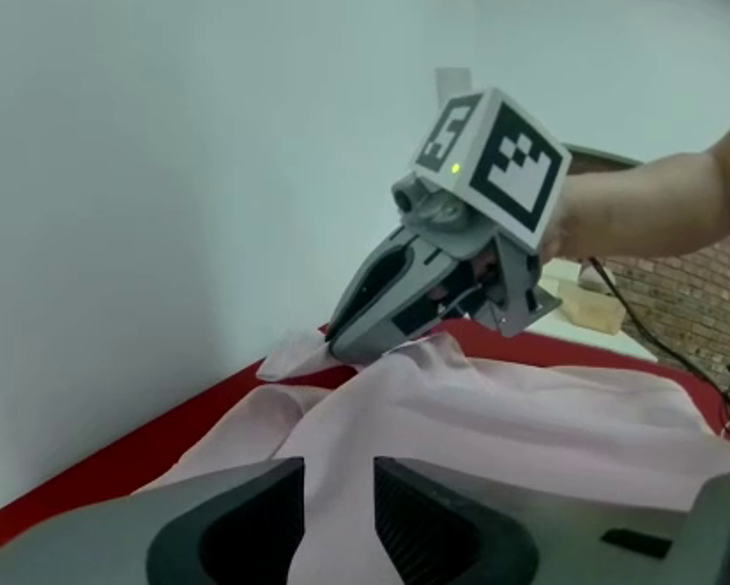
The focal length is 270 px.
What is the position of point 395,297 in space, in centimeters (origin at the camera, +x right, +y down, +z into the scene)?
(1.8, 0.3, 16.2)

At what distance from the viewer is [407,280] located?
0.163 meters

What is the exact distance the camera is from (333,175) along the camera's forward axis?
0.389 meters

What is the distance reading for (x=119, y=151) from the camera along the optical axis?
0.420 feet

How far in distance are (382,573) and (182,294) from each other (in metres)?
0.234

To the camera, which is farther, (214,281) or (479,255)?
(214,281)

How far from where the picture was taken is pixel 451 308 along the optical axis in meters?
0.167

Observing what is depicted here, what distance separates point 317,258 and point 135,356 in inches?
10.43

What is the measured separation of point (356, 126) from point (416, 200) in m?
0.342

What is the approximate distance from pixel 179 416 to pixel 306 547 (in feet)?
0.499

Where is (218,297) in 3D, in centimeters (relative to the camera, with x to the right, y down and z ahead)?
(-13.6, 0.2, 22.7)

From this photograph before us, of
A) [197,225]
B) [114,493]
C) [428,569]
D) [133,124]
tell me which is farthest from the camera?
[197,225]

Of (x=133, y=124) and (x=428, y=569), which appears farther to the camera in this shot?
(x=133, y=124)

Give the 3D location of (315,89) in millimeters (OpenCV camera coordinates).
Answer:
(-59, -271, 312)

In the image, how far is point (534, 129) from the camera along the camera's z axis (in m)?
0.123

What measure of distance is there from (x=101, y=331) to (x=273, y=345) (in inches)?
7.61

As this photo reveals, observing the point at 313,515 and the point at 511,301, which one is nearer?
the point at 313,515

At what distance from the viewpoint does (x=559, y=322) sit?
553 mm

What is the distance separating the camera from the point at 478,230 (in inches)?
5.48

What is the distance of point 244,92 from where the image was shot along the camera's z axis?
21.5 centimetres

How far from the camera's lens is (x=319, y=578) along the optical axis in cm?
8.0

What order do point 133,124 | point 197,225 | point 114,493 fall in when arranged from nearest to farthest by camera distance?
point 114,493
point 133,124
point 197,225
